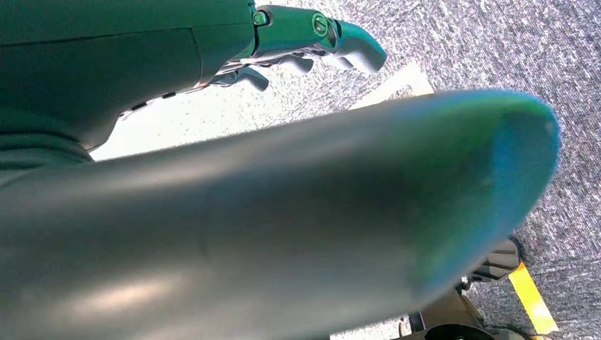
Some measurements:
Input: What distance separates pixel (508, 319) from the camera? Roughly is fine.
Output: Around 54cm.
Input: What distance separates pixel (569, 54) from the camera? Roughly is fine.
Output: Around 47cm.
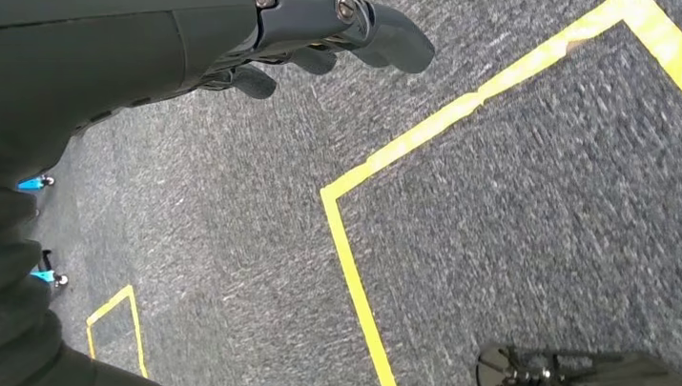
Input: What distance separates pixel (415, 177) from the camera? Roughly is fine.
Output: Around 73cm.
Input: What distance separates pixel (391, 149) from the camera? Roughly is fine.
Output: Around 76cm.
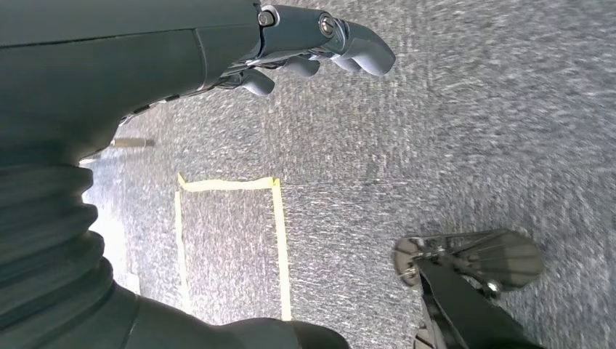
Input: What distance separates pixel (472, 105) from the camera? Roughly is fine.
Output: Around 49cm.
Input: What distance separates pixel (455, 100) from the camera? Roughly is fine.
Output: Around 50cm.
